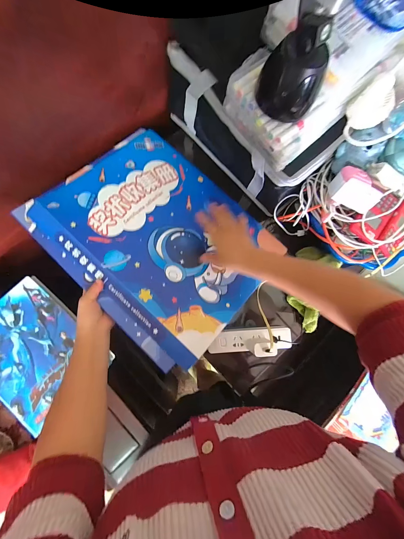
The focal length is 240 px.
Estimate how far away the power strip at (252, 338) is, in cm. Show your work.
Edges: (207, 348), (292, 342)
Physical span ≈ 18.6 cm
Span in the image = sqrt((292 - 207)^2 + (348 - 342)^2) = 85 px
Depth = focal length * physical span / span in the image = 240 * 18.6 / 85 = 52.5 cm
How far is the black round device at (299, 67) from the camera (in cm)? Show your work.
Edges: (313, 12), (277, 120)
Physical span ≈ 15.3 cm
Span in the image = sqrt((313 - 277)^2 + (120 - 12)^2) = 114 px
Depth = focal length * physical span / span in the image = 240 * 15.3 / 114 = 32.2 cm
